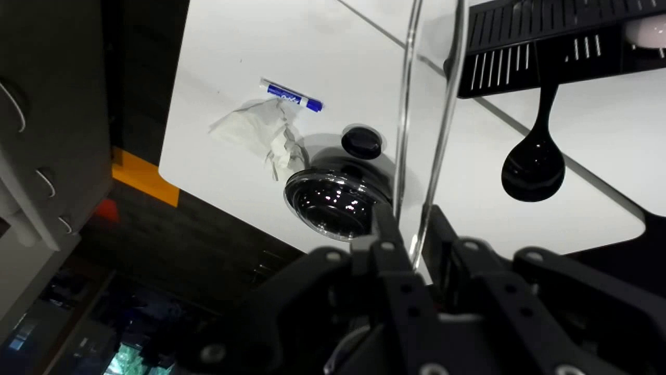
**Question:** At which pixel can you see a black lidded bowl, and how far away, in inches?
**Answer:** (337, 202), 29.9 inches

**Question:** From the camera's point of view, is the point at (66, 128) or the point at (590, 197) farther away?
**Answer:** the point at (66, 128)

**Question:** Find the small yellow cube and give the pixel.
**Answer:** no small yellow cube in view

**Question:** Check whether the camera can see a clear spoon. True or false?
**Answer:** false

